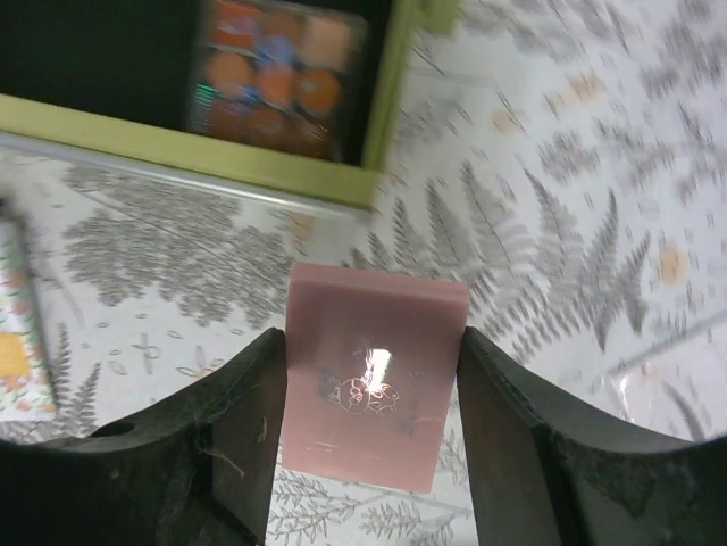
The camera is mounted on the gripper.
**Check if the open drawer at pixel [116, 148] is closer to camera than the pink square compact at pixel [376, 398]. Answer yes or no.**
no

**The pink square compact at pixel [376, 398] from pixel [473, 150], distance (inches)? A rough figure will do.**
6 in

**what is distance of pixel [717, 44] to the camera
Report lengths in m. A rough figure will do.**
0.23 m

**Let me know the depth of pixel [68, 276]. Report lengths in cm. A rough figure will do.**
26 cm

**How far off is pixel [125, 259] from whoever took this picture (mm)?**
253 mm

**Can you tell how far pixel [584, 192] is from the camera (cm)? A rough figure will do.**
24 cm

